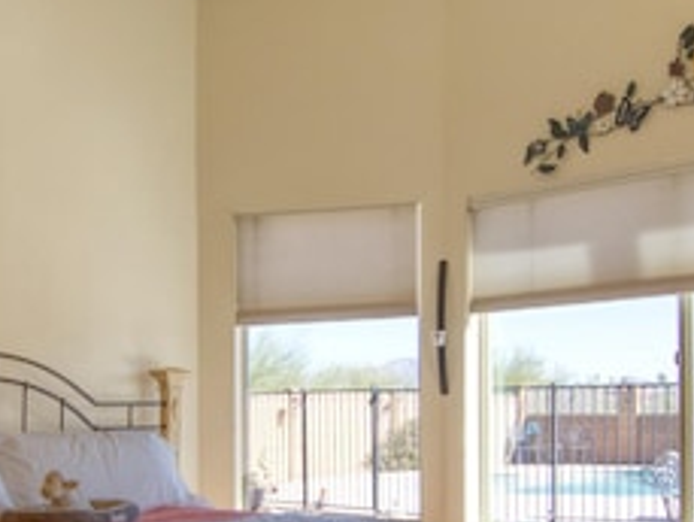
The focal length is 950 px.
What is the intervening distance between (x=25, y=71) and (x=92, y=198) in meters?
0.61

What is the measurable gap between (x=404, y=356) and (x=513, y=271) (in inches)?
25.3

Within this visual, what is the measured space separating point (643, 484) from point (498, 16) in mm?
2106

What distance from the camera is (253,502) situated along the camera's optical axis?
15.2 ft

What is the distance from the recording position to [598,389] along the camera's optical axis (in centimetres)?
412

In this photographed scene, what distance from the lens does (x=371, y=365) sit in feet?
15.0

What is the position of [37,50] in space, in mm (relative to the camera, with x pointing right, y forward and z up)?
(-1378, 4272, 915)

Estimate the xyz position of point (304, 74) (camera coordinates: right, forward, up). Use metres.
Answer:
(-0.22, 4.78, 0.88)

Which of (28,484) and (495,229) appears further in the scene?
(495,229)

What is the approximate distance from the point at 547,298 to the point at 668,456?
2.68 ft

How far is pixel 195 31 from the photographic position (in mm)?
5071

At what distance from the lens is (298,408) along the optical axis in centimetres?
469

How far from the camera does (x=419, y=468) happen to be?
14.2 ft

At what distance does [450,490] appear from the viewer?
4.21 metres

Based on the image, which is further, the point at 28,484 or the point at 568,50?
the point at 568,50

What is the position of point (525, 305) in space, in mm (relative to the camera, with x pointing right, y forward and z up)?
(764, 4203, -209)

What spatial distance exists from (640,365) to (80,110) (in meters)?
2.72

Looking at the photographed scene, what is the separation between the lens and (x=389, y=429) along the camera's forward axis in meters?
4.49

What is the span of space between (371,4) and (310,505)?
2.41 meters

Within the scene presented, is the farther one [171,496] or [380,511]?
[380,511]

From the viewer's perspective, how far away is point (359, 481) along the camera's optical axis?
4534mm
